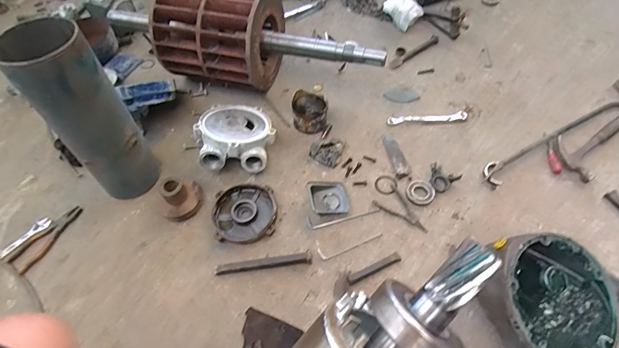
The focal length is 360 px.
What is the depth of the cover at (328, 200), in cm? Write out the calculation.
Edges: (309, 199), (349, 199)
Actual size ~ 10.2 cm
Apparent size = 349 - 309 = 40 px
Distance = focal length * actual size / apparent size = 360 * 10.2 / 40 = 91.8 cm
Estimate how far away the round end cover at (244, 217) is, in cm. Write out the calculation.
Edges: (211, 213), (278, 213)
Actual size ~ 16.7 cm
Apparent size = 278 - 211 = 67 px
Distance = focal length * actual size / apparent size = 360 * 16.7 / 67 = 89.7 cm
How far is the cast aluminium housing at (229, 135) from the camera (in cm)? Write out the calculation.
Edges: (193, 134), (275, 134)
Actual size ~ 23.1 cm
Apparent size = 275 - 193 = 82 px
Distance = focal length * actual size / apparent size = 360 * 23.1 / 82 = 101.4 cm
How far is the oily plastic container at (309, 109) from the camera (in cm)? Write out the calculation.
Edges: (309, 91), (309, 134)
Actual size ~ 12.5 cm
Apparent size = 134 - 91 = 43 px
Distance = focal length * actual size / apparent size = 360 * 12.5 / 43 = 104.7 cm
